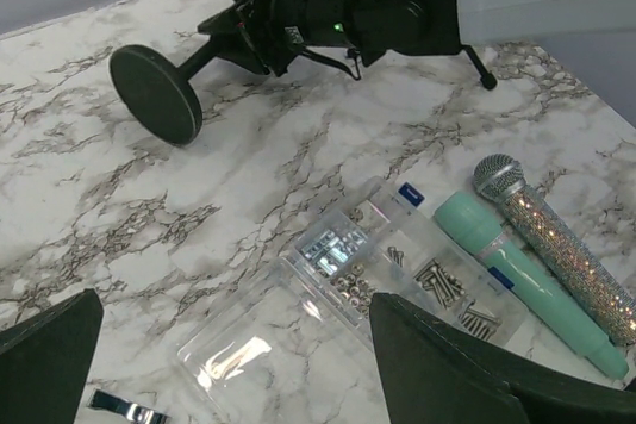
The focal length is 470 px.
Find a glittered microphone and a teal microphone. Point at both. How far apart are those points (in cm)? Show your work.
Glittered microphone: at (605, 300), depth: about 46.4 cm
Teal microphone: at (462, 217), depth: about 47.4 cm
Difference across the image: about 16.4 cm
Depth difference = 47.4 - 46.4 = 1.0 cm
Total distance = sqrt(difference across the image^2 + depth difference^2) = sqrt(16.4^2 + 1.0^2) = 16.4 cm
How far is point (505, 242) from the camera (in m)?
0.466
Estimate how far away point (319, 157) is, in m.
0.531
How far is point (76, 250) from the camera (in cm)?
44.4
